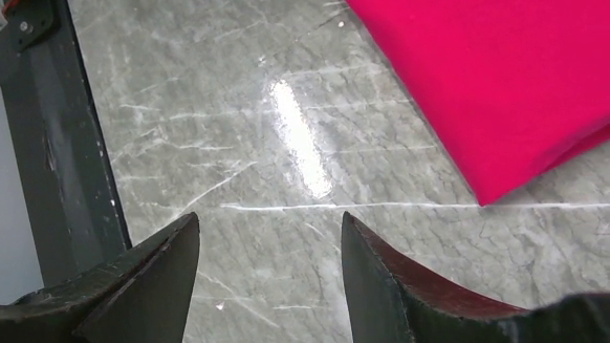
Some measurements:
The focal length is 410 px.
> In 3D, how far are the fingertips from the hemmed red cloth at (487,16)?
It measures 0.221 metres.
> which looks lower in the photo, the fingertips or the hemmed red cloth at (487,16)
In the photo, the fingertips appear lower than the hemmed red cloth at (487,16).
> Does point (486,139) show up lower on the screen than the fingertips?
No.
